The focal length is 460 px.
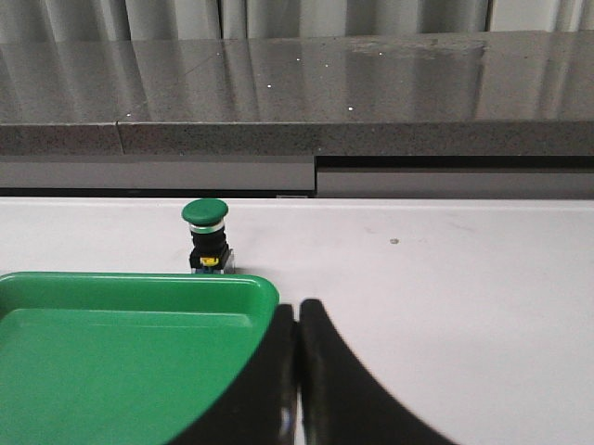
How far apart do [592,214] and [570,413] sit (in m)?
0.287

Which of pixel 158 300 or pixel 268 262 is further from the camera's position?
pixel 268 262

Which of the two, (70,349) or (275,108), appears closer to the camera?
(70,349)

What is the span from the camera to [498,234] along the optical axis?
18.55 inches

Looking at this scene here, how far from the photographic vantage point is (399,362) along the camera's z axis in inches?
12.93

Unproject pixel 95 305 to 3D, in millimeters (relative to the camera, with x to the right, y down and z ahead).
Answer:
(-167, 79, 386)

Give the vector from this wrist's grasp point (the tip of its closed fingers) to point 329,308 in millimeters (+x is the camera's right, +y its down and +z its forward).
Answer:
(27, 49, 264)

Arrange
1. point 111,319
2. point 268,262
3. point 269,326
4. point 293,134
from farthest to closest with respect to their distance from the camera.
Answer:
point 293,134
point 268,262
point 111,319
point 269,326

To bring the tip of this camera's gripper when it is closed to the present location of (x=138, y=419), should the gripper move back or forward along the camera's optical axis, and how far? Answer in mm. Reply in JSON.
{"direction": "forward", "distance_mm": 176}

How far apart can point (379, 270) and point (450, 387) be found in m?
0.134

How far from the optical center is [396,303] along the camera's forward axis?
38.3cm

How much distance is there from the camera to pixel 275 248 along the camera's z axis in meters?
0.462

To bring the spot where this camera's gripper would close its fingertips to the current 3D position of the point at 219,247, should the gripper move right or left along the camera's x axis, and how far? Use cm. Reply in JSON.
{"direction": "left", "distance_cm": 6.6}

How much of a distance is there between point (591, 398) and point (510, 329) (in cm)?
6.9

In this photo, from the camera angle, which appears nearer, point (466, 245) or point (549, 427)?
point (549, 427)

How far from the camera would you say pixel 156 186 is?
57.1 cm

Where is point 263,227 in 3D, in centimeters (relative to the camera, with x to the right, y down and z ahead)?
(-3.4, 1.7, 50.0)

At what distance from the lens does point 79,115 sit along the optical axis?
55.5 centimetres

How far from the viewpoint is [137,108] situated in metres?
0.568

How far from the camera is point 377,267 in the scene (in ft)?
1.405

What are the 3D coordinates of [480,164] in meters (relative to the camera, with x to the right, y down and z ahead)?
(0.214, -0.054, 0.527)

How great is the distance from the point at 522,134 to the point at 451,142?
0.234 ft

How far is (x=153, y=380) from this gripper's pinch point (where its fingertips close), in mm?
242

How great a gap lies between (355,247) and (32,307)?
29.4 cm

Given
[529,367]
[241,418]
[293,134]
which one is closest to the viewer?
[241,418]

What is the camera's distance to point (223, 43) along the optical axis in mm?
960

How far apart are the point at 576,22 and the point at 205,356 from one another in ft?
3.307
